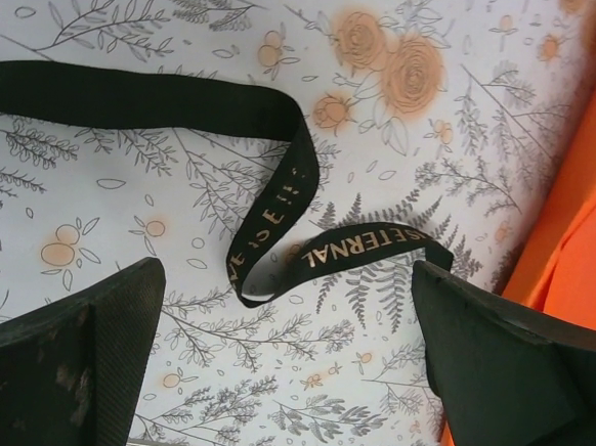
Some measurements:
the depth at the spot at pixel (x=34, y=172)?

15.8 cm.

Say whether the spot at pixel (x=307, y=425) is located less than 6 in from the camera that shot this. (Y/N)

N.

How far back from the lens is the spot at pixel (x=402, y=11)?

21.4 cm.

